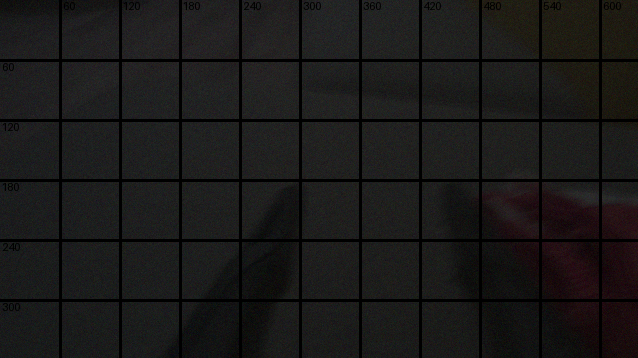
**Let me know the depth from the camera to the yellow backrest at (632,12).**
0.556 m

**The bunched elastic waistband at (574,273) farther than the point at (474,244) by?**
0.074 m

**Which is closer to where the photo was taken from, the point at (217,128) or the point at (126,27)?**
The point at (217,128)

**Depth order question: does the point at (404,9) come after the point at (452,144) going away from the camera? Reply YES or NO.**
YES

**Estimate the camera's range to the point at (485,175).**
0.300 m

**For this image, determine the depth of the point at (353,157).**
0.315 m

